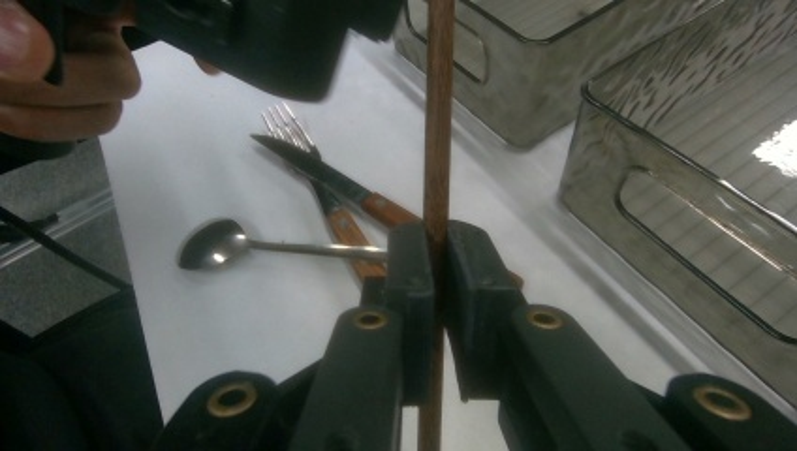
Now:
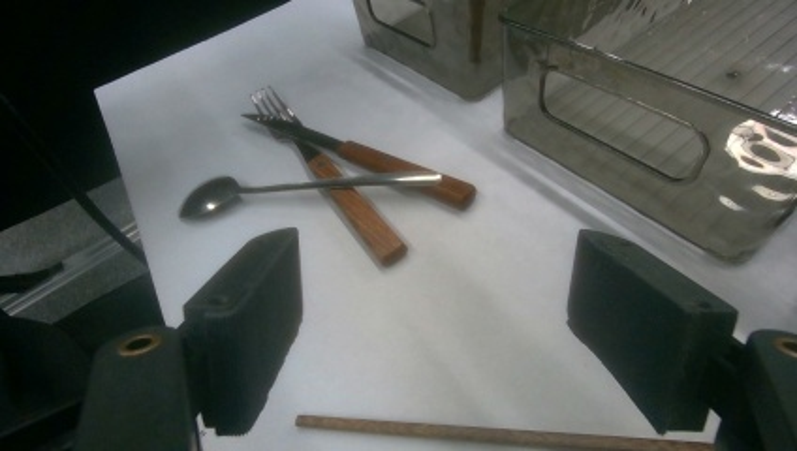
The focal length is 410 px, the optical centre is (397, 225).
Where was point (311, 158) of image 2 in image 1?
[329, 209]
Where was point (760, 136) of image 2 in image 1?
out of view
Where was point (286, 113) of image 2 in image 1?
[304, 139]
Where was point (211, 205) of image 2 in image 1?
[219, 258]
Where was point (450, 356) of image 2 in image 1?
out of view
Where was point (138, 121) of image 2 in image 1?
[131, 122]
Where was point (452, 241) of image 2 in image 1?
hidden
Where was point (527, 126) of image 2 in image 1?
[592, 210]
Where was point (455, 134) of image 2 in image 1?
[500, 194]
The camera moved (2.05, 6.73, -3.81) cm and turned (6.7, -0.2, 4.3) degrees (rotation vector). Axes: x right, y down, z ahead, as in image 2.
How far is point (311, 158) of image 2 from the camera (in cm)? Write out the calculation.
Match in image 1: (329, 209)
Lens distortion: small
Without the rotation = (329, 209) rotated by (-6.7, 0.2, -4.3) degrees = (331, 262)
Shift in y = 262 - 158 = 104 px
Pixels from centre = 262 - 225 = 37 px
Depth = (focal length * move down - pixels from centre * move ahead) / shift = (410 * 6.73 - 37 * (-3.81)) / 104 = (2759.3 - (-140.97)) / 104 = 2900.27 / 104 = 27.9 cm
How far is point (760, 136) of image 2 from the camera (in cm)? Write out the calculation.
Match in image 1: out of view, so can't triangulate
Estimated depth ≈ 14.2 cm
